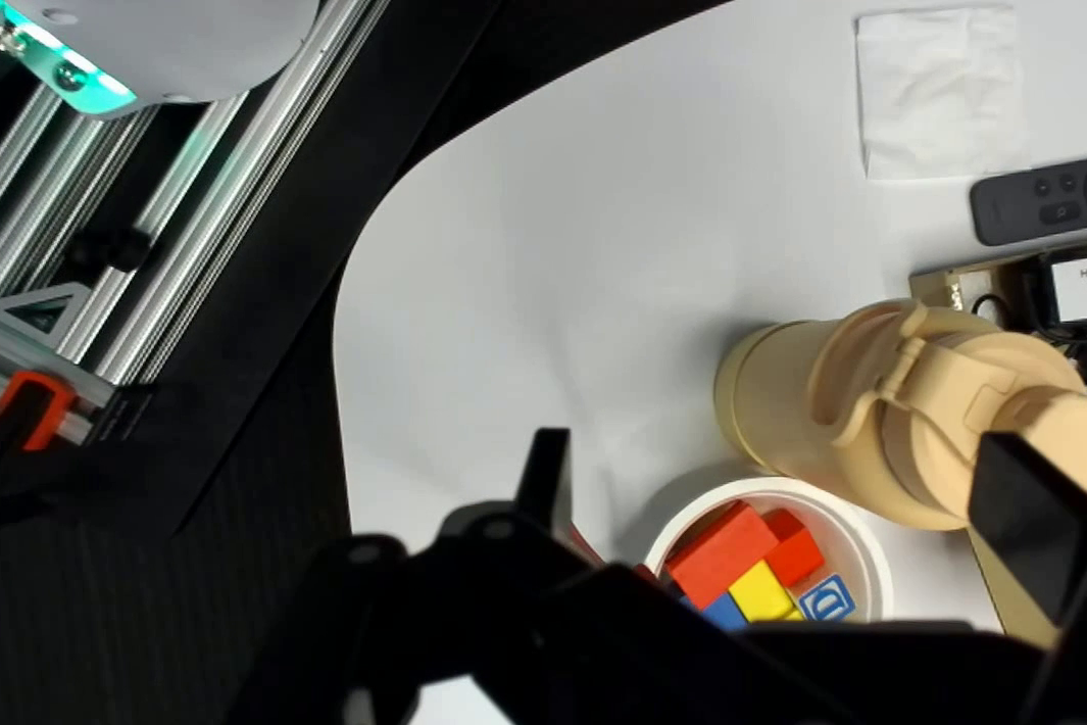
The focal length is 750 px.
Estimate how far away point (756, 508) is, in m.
0.456
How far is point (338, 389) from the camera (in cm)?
45.2
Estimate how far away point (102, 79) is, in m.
0.380
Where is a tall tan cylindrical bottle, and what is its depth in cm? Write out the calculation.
Position in the image: (863, 396)
Edge pixels: (889, 518), (963, 314)
Span in pixels = √((963 - 889)² + (518 - 314)²) = 217 px
True span ≈ 8.3 cm
Distance = focal length · true span / span in pixels = 750 · 8.3 / 217 = 28.7 cm
